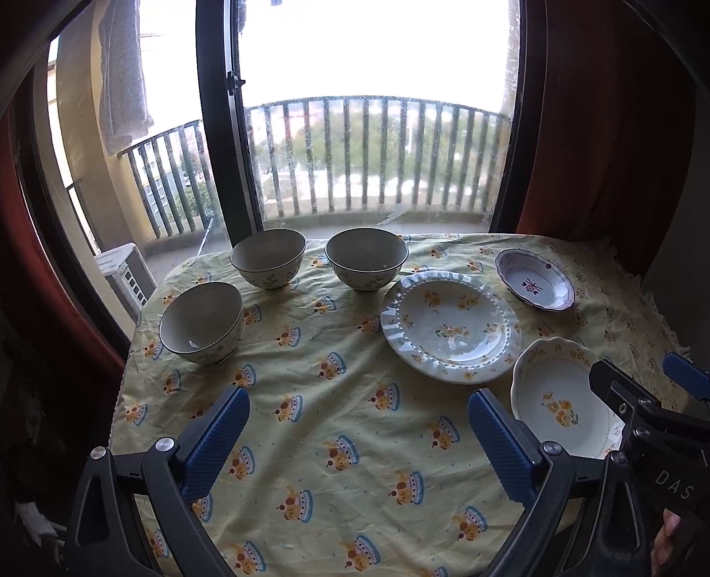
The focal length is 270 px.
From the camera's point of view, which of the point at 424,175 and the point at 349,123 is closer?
the point at 349,123

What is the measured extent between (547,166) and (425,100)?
0.352 metres

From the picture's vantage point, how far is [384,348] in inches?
14.46

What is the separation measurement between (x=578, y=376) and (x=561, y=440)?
0.380 feet

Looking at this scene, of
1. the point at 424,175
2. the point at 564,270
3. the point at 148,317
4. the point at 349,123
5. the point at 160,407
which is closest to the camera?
the point at 160,407

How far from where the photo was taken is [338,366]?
13.47 inches

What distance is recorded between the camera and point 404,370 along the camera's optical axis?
13.61 inches

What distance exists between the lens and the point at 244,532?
195mm

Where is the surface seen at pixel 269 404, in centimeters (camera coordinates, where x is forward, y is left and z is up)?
(30.8, 10.8, -11.5)

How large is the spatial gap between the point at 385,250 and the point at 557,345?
321 millimetres

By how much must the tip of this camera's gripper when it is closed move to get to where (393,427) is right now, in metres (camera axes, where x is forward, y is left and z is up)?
(0.159, -0.041, -0.099)

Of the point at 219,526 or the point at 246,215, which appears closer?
the point at 219,526

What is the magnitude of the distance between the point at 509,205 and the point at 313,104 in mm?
629

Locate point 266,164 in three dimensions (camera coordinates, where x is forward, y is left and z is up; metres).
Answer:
(0.611, 0.238, 0.379)

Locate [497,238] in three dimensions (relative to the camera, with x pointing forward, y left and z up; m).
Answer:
(0.587, -0.339, 0.176)

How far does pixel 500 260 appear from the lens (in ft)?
1.554

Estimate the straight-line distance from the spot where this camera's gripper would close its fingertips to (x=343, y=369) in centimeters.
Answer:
21.4

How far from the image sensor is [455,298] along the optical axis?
42.5 cm

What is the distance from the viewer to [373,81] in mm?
485

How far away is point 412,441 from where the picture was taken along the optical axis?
0.912ft

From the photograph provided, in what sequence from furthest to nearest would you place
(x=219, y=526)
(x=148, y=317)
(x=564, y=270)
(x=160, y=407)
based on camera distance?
(x=564, y=270) > (x=148, y=317) > (x=160, y=407) > (x=219, y=526)

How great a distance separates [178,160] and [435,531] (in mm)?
2532

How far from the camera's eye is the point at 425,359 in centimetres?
31.8

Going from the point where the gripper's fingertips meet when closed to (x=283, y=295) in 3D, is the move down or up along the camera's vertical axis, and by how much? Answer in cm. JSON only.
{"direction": "up", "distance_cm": 5.9}

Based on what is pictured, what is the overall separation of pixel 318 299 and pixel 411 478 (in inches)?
11.72

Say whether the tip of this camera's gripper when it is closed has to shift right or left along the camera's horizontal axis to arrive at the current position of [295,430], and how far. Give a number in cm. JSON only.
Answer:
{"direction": "left", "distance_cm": 6.9}

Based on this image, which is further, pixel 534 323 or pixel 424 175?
pixel 424 175
